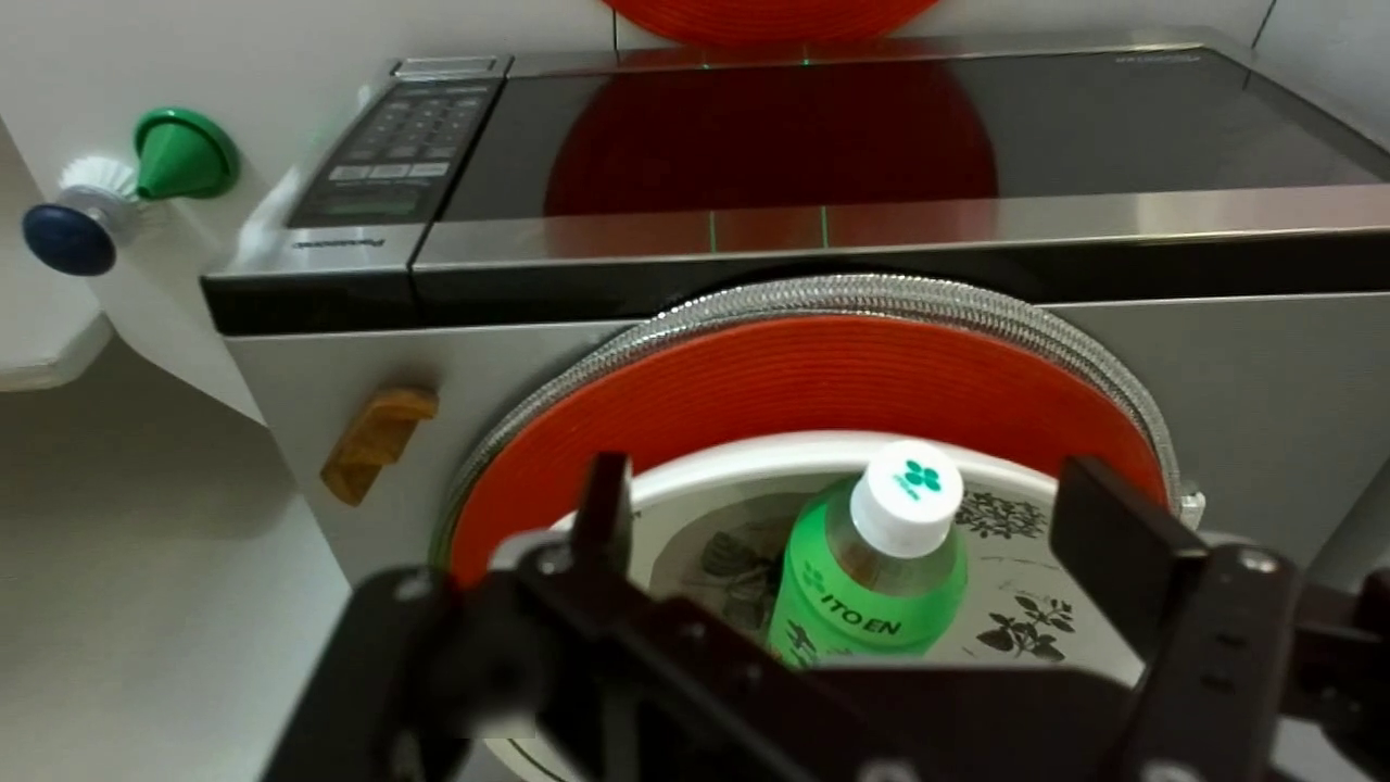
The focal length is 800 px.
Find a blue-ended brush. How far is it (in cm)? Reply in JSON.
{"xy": [73, 240], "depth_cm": 56.3}
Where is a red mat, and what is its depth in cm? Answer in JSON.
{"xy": [824, 366], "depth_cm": 33.0}
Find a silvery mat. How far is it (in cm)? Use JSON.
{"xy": [869, 289], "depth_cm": 31.8}
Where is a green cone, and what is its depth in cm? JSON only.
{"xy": [184, 161], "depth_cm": 57.1}
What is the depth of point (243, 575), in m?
0.796
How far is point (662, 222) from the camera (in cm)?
34.4
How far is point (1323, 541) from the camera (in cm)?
42.9
